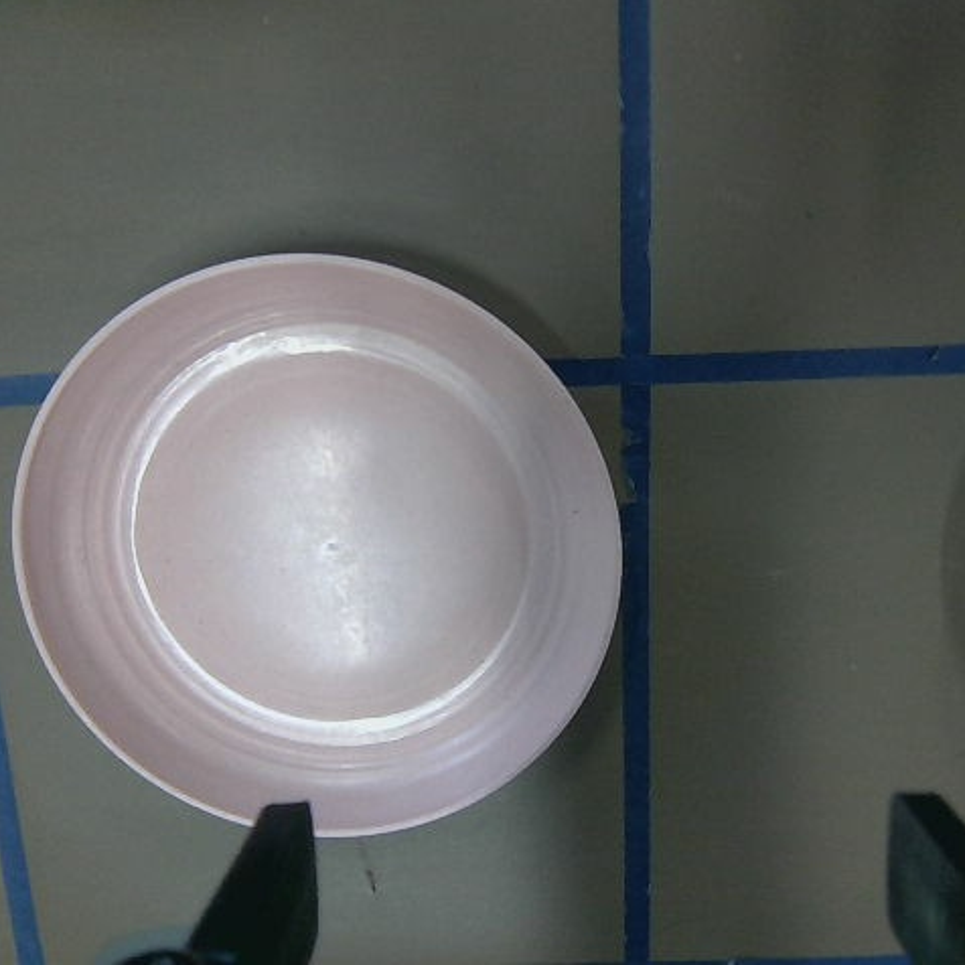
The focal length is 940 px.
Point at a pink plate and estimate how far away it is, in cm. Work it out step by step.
Pixel: (315, 570)
Edge pixels: (13, 546), (621, 546)
Span in pixels = 621 - 13 = 608 px
True span ≈ 20.6 cm
Distance = focal length × true span / span in pixels = 940 × 20.6 / 608 = 31.8 cm
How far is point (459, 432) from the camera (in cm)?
32.6
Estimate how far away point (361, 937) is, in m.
0.375
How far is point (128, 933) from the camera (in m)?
0.376
